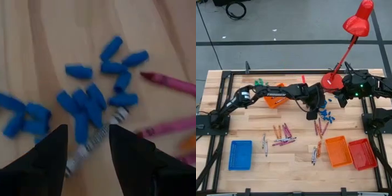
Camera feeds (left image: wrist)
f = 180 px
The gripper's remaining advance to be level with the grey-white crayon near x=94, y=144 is 3.1 cm.
